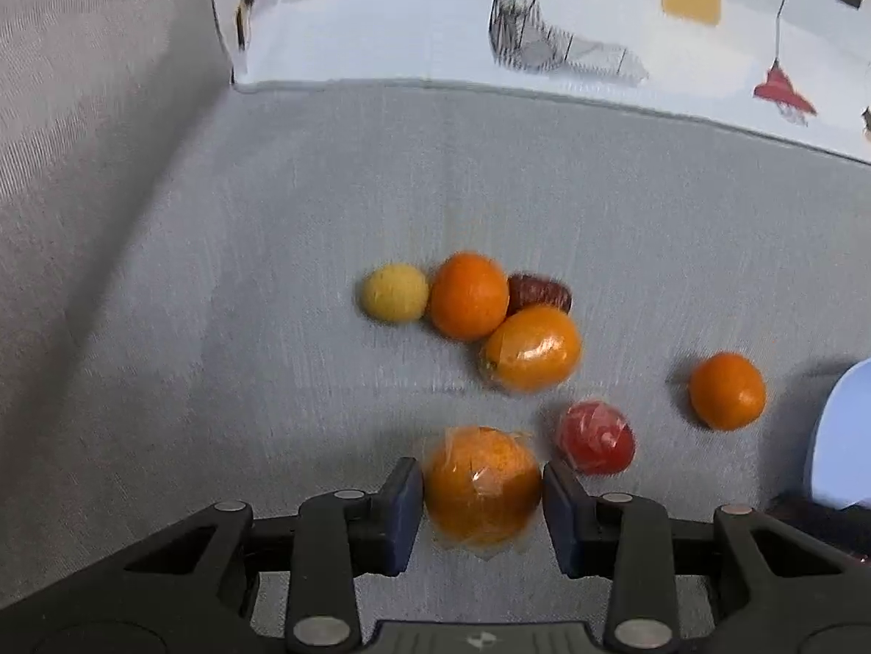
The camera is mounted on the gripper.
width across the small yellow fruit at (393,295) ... 0.030 meters.
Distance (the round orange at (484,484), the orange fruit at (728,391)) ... 0.151 meters.
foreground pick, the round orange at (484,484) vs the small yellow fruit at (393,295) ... The round orange.
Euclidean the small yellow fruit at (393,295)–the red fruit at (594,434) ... 0.103 meters.
